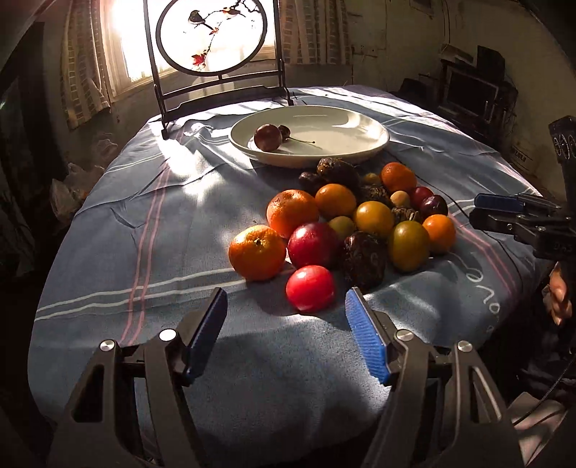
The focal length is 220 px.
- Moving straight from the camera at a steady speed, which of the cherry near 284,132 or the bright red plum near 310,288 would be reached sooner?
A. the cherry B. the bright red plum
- B
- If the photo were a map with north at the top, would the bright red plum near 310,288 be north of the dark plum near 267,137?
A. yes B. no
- B
